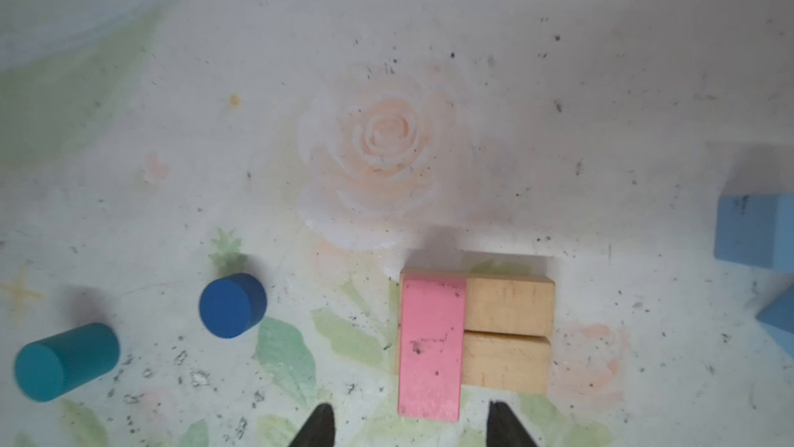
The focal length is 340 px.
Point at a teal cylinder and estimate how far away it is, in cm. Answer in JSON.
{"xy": [60, 361], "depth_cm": 17.2}
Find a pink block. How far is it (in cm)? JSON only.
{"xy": [432, 295], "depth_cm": 15.0}
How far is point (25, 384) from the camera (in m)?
0.175
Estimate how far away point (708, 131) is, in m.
0.161
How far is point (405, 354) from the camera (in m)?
0.153
